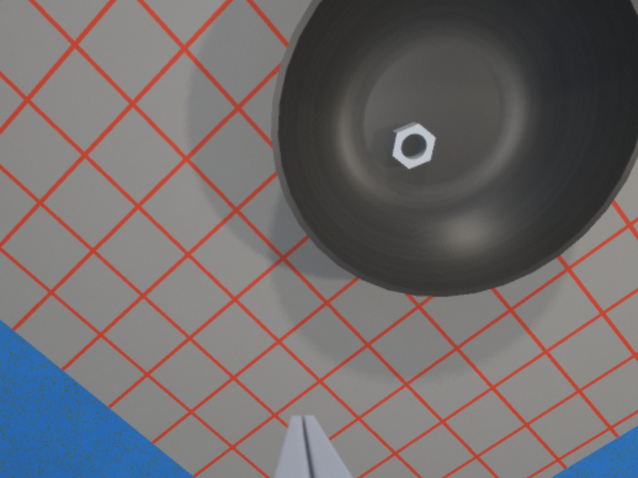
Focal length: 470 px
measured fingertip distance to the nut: 171 mm
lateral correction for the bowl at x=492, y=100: right
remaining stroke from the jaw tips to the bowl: 154 mm
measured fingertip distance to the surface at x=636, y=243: 253 mm
